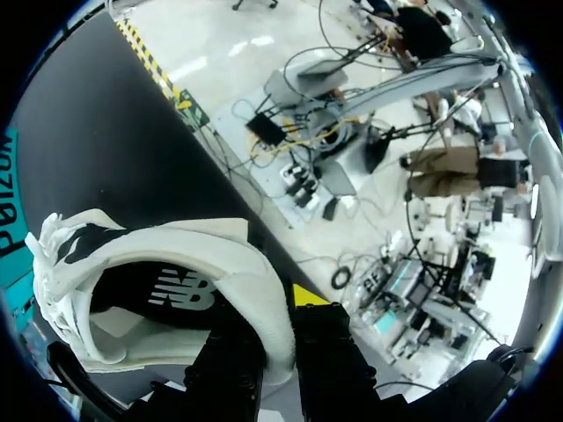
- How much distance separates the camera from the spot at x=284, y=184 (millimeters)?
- roughly 969 mm
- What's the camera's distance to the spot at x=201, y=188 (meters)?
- roughly 0.232 m
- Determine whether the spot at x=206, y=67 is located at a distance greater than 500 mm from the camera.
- yes
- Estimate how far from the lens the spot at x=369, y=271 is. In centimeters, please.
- roughly 145.6 cm
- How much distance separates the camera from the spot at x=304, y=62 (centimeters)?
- roughly 71.8 cm
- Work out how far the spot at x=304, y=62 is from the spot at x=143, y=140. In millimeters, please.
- roughly 922 mm
